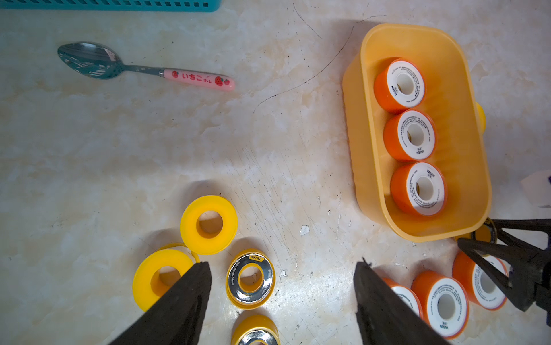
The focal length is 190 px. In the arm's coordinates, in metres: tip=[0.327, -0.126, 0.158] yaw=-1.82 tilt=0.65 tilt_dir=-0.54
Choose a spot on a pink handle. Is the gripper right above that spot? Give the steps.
Pink handle: pixel (198, 78)
Where the gripper would land: (252, 230)
Error right in the picture: about -0.067 m
Error up in the picture: about 0.168 m
Picture right, in the arm's axes = (cos(yaw), sin(yaw)) = (cos(-1.82), sin(-1.82)) = (-0.247, -0.969)
Picture up, in the arm's axes = (-sin(yaw), cos(yaw)) = (0.969, -0.247)
Move = error right * picture right + error up * picture up = -0.067 * (-0.247, -0.969) + 0.168 * (0.969, -0.247) = (0.179, 0.023) m
Goal = tip + move = (0.327, -0.126) + (0.179, 0.023) = (0.506, -0.103) m
Distance to move = sqrt(0.179^2 + 0.023^2) = 0.180 m
Lined up (within 0.02 m)? 0.180 >= 0.02, so no
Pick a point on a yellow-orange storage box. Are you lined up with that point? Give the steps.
Yellow-orange storage box: pixel (367, 143)
Where the gripper would land: (252, 230)
Error right in the picture: about 0.126 m
Error up in the picture: about 0.094 m
Picture right, in the arm's axes = (cos(yaw), sin(yaw)) = (cos(-1.82), sin(-1.82)) = (-0.247, -0.969)
Picture up, in the arm's axes = (-sin(yaw), cos(yaw)) = (0.969, -0.247)
Move = error right * picture right + error up * picture up = 0.126 * (-0.247, -0.969) + 0.094 * (0.969, -0.247) = (0.060, -0.145) m
Goal = tip + move = (0.327, -0.126) + (0.060, -0.145) = (0.387, -0.271) m
Distance to move = sqrt(0.060^2 + (-0.145)^2) = 0.157 m
Lined up (within 0.02 m)? 0.157 >= 0.02, so no
